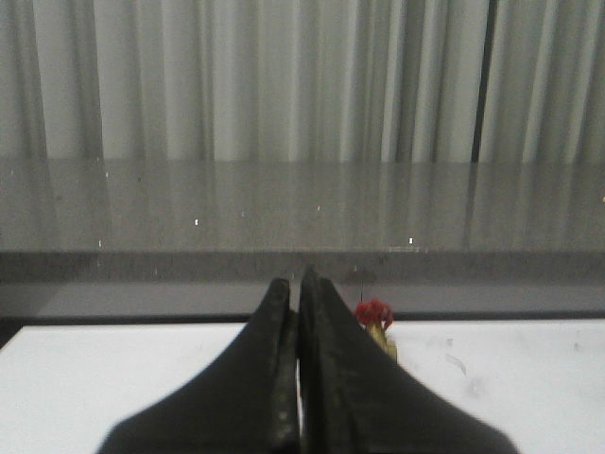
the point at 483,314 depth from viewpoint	23.9 inches.
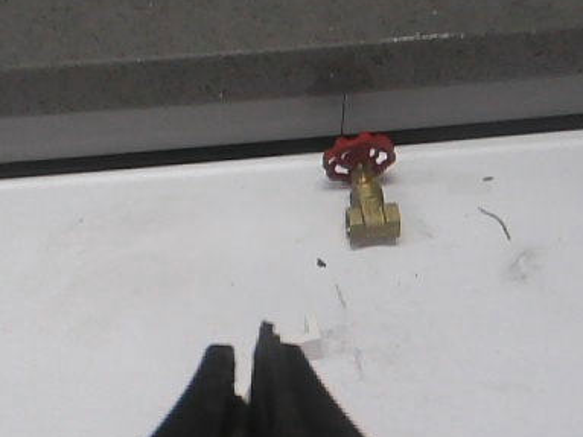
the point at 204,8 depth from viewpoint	21.1 inches.
